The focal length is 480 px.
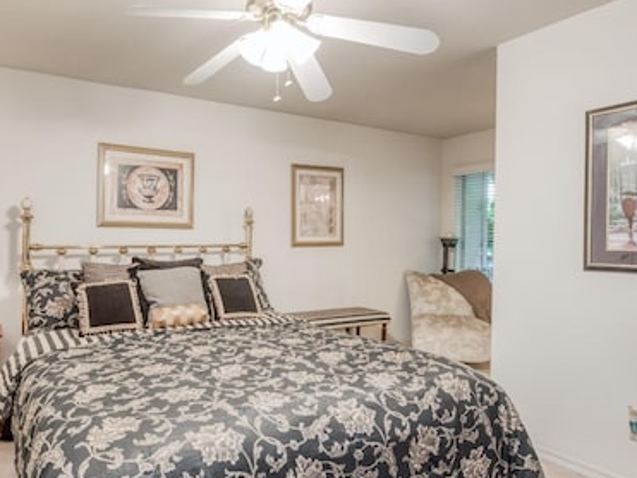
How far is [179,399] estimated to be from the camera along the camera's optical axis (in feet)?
5.46

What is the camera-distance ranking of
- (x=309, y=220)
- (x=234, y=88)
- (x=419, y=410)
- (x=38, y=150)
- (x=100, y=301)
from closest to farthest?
(x=419, y=410)
(x=100, y=301)
(x=38, y=150)
(x=234, y=88)
(x=309, y=220)

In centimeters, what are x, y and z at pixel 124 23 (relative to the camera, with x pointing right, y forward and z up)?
(-109, 255, 121)

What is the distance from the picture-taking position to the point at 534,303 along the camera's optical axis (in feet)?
10.3

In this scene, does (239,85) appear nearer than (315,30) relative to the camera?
No

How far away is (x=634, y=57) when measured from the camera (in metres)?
2.76

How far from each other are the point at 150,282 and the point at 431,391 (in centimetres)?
185

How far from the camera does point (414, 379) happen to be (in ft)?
6.85

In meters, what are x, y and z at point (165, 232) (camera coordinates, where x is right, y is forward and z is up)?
(-1.28, 3.82, 0.05)

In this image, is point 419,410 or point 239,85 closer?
point 419,410

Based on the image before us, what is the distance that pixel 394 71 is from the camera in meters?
3.56

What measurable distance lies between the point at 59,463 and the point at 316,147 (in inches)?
158

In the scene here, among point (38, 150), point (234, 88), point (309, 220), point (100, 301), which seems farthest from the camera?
point (309, 220)

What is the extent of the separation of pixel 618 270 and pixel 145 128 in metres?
3.23

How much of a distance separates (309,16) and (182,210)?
2.23m

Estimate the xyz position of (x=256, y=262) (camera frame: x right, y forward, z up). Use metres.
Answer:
(-0.55, 4.08, -0.20)

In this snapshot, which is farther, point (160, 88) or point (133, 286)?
point (160, 88)

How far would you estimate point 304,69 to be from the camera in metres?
2.23

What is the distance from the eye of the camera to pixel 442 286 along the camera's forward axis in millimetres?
5172

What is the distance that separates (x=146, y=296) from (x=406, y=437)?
1835 millimetres

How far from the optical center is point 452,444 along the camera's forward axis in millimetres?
2030

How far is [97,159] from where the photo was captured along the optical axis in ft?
11.3

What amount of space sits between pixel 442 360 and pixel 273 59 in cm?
158
